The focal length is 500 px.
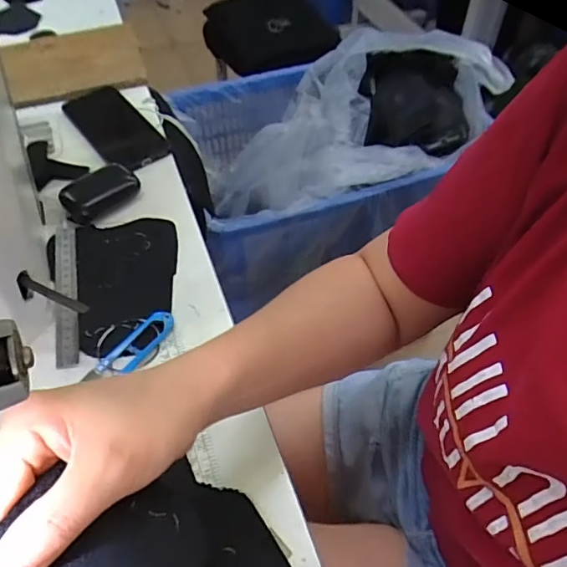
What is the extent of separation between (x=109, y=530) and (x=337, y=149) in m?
0.806

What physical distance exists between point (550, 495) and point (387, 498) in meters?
0.314

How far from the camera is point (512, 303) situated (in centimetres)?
28.3

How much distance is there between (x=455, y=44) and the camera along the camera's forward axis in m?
0.748

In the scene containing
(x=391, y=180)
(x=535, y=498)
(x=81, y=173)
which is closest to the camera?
(x=535, y=498)

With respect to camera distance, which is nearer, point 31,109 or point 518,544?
point 518,544

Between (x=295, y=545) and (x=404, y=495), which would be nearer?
(x=295, y=545)

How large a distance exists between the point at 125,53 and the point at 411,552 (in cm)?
83.8

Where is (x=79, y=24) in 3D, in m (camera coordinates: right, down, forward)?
(-0.566, -0.716, 1.397)

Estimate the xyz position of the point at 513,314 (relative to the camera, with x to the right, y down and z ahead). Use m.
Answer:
(0.128, 0.017, 0.281)

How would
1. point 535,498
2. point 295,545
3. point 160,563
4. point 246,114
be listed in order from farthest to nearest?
point 246,114 > point 295,545 > point 535,498 > point 160,563

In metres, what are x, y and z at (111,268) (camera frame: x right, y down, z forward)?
(-0.175, -0.016, 0.514)

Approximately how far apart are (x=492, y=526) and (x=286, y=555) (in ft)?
0.486

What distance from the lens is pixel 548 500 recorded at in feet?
0.856

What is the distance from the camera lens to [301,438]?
569mm

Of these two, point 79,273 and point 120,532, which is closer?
point 120,532

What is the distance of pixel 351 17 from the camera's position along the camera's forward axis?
2624 mm

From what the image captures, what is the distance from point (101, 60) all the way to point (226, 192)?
330mm

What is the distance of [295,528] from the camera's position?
0.376 metres

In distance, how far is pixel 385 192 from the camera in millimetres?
882

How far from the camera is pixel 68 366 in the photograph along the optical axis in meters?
0.444

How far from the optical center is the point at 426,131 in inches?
35.88

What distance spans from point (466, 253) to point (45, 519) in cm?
26.9
